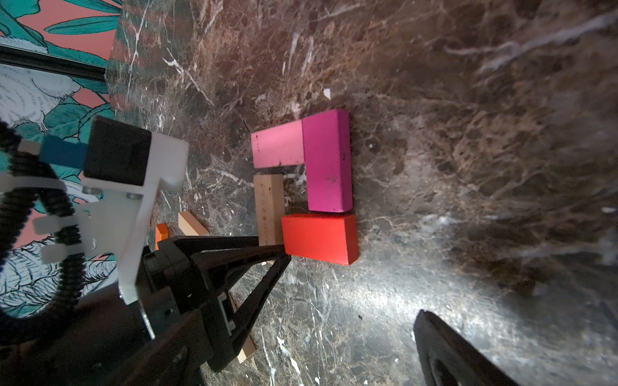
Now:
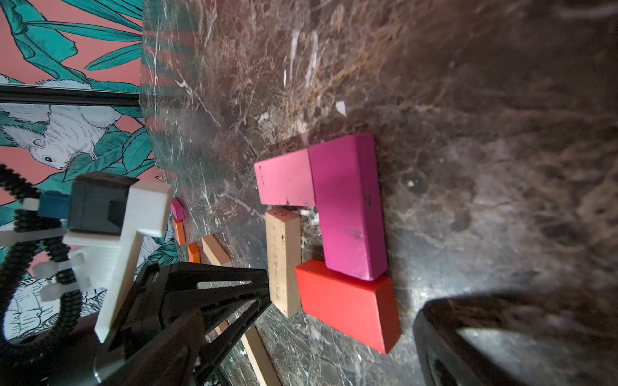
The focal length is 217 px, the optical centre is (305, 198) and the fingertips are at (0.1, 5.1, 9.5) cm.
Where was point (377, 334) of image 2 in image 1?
[344, 252]
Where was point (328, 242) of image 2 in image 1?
[311, 190]
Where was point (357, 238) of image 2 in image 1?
[334, 182]
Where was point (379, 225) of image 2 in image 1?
[349, 175]
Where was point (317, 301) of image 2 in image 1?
[298, 239]
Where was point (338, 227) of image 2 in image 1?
[321, 176]
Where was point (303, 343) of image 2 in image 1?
[279, 292]
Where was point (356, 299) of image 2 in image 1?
[329, 229]
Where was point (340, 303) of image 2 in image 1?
[317, 236]
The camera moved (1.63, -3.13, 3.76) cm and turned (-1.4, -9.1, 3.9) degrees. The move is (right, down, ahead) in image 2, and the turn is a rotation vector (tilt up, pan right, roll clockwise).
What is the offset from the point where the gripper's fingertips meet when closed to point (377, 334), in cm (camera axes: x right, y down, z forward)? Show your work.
Match in image 1: (344, 252)
Lens distortion: small
Corrected for the turn = (344, 252) rotated by (1.4, 9.1, -3.9) degrees = (384, 245)
Disparity in y = 245 - 334 = -89 px
Pixels from centre = 245 - 198 = 47 px
Depth = (focal length * move down - pixels from centre * move ahead) / disparity = (217 * (-3.13) - 47 * 3.76) / (-89) = (-679.21 - 176.72) / (-89) = -855.93 / (-89) = 9.6 cm
Right of the camera: about 3.2 cm
Down from the camera: about 5.6 cm
Offset = (right, down, depth) - fingertips = (3.2, 5.6, 9.6) - (0.1, 5.1, 9.5) = (3.1, 0.5, 0.1) cm
Between the fingers? maybe
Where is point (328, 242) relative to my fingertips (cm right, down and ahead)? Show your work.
Match in image 1: (311, 190)
Lens distortion: small
Corrected for the turn = (311, 190) rotated by (1.4, 9.1, -3.9) degrees = (345, 183)
Disparity in y = 183 - 242 = -59 px
Pixels from centre = 183 - 198 = -15 px
Depth = (focal length * move down - pixels from centre * move ahead) / disparity = (217 * (-3.13) - (-15) * 3.76) / (-59) = (-679.21 - (-56.4)) / (-59) = -622.81 / (-59) = 10.6 cm
Right of the camera: about 1.1 cm
Down from the camera: about 2.0 cm
Offset = (right, down, depth) - fingertips = (1.1, 2.0, 10.6) - (0.1, 5.1, 9.5) = (1.0, -3.1, 1.1) cm
Between the fingers? no
